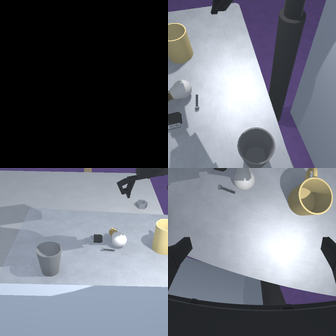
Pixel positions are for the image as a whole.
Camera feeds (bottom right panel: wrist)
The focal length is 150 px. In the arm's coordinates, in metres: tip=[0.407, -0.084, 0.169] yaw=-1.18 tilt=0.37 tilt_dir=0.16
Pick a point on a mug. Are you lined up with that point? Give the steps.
Mug: at (311, 195)
Where the gripper would land: (254, 226)
Error right in the image ≈ 0.136 m
Error up in the image ≈ 0.075 m
Image right, in the arm's axes = (cos(yaw), sin(yaw)) = (cos(-1.18), sin(-1.18)) = (0.381, -0.925)
Image up, in the arm's axes = (-sin(yaw), cos(yaw)) = (0.925, 0.381)
Move = error right * image right + error up * image up = 0.136 * (0.381, -0.925) + 0.075 * (0.925, 0.381) = (0.121, -0.097) m
New position = tip + move = (0.407, -0.084) + (0.121, -0.097) = (0.528, -0.181) m
Length of the move = sqrt(0.121^2 + (-0.097)^2) = 0.155 m
Lined up (within 0.02 m)? 0.155 >= 0.02, so no
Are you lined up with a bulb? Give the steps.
Bulb: at (244, 174)
Where the gripper would land: (254, 226)
Error right in the image ≈ -0.020 m
Error up in the image ≈ 0.109 m
Image right, in the arm's axes = (cos(yaw), sin(yaw)) = (cos(-1.18), sin(-1.18)) = (0.381, -0.925)
Image up, in the arm's axes = (-sin(yaw), cos(yaw)) = (0.925, 0.381)
Move = error right * image right + error up * image up = -0.020 * (0.381, -0.925) + 0.109 * (0.925, 0.381) = (0.093, 0.060) m
New position = tip + move = (0.407, -0.084) + (0.093, 0.060) = (0.500, -0.024) m
Length of the move = sqrt(0.093^2 + 0.060^2) = 0.111 m
Lined up (within 0.02 m)? 0.111 >= 0.02, so no
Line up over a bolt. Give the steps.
Bolt: at (225, 189)
Where the gripper would land: (254, 226)
Error right in the image ≈ -0.064 m
Error up in the image ≈ 0.086 m
Image right, in the arm's axes = (cos(yaw), sin(yaw)) = (cos(-1.18), sin(-1.18)) = (0.381, -0.925)
Image up, in the arm's axes = (-sin(yaw), cos(yaw)) = (0.925, 0.381)
Move = error right * image right + error up * image up = -0.064 * (0.381, -0.925) + 0.086 * (0.925, 0.381) = (0.055, 0.092) m
New position = tip + move = (0.407, -0.084) + (0.055, 0.092) = (0.462, 0.008) m
Length of the move = sqrt(0.055^2 + 0.092^2) = 0.107 m
Lined up to begin with (within 0.02 m)? 0.107 >= 0.02, so no
